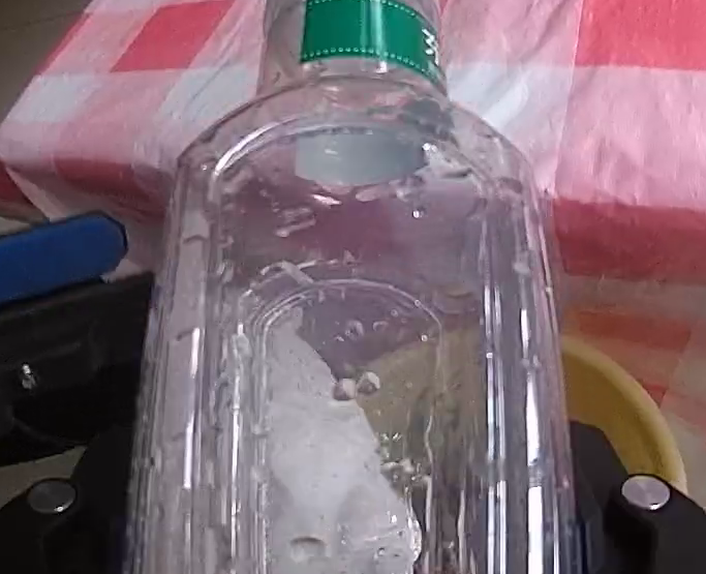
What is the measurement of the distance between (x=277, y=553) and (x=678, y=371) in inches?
10.90

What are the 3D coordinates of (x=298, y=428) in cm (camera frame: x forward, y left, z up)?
(7.3, 0.6, -1.7)

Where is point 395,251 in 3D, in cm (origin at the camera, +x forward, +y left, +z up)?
(8.1, -0.5, 0.4)

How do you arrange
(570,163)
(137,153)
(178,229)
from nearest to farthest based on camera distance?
(178,229), (570,163), (137,153)

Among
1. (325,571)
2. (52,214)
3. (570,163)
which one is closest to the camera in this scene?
(325,571)

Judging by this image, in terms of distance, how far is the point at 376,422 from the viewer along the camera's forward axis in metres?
0.073

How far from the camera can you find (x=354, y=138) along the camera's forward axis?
0.296ft

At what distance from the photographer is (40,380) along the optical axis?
4.26 inches

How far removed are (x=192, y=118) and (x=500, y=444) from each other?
206 mm

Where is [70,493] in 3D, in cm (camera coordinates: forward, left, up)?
(7.8, 3.8, -2.9)

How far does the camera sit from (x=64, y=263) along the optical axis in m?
0.154

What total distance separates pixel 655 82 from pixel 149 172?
7.43 inches

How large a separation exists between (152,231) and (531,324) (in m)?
0.248

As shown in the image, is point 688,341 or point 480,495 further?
point 688,341

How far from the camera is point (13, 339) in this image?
4.29 inches

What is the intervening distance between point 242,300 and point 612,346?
26.8cm

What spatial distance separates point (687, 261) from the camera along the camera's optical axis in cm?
17.1

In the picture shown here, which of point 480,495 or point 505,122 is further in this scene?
point 505,122

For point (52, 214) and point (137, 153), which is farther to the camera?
point (52, 214)

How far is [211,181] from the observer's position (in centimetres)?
9.0

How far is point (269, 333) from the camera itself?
0.079 m

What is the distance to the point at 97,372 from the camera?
11.7 centimetres
